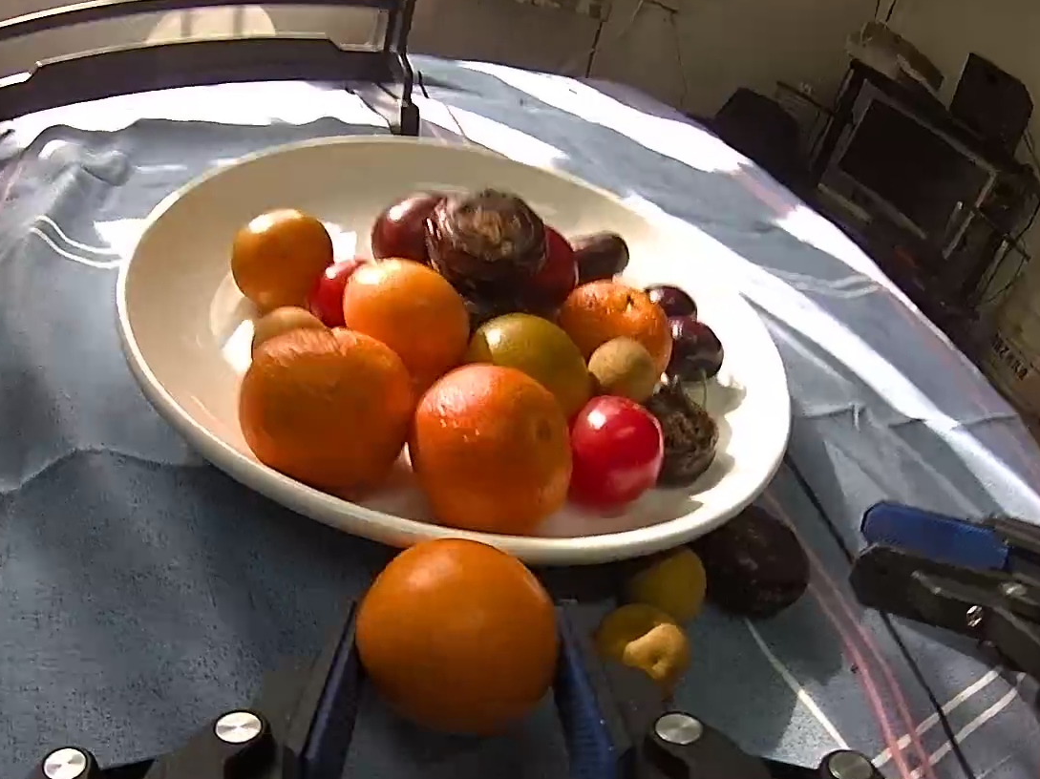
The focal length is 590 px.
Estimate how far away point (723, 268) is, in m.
0.350
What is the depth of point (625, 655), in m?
0.129
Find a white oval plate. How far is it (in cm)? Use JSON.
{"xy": [158, 325], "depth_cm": 16.5}
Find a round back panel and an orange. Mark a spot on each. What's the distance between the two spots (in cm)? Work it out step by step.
Round back panel: pixel (186, 19), depth ≈ 75.3 cm
Orange: pixel (458, 635), depth ≈ 9.7 cm
Difference in the image plane ≈ 99.4 cm
Depth difference = 75.3 - 9.7 = 65.6 cm
Distance = sqrt(difference in the image plane^2 + depth difference^2) = sqrt(99.4^2 + 65.6^2) = 119.1 cm
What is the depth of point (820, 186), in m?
1.009
